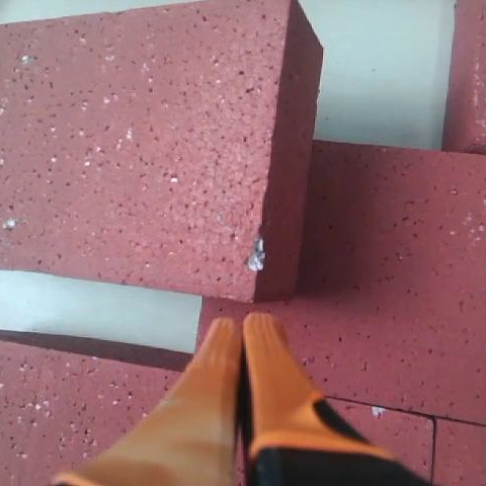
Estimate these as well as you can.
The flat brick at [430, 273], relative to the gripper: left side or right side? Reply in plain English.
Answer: Going by the photo, right.
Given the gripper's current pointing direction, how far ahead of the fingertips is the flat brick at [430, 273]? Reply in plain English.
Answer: Still 10.5 centimeters.
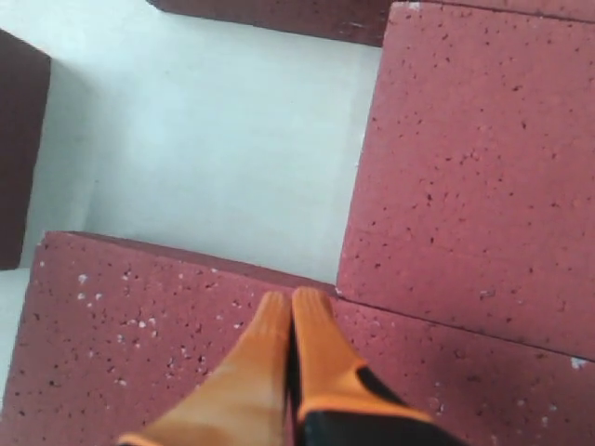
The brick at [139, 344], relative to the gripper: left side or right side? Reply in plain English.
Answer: Going by the photo, left.
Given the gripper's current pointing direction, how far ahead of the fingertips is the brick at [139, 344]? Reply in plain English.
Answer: Still 5.3 centimeters.
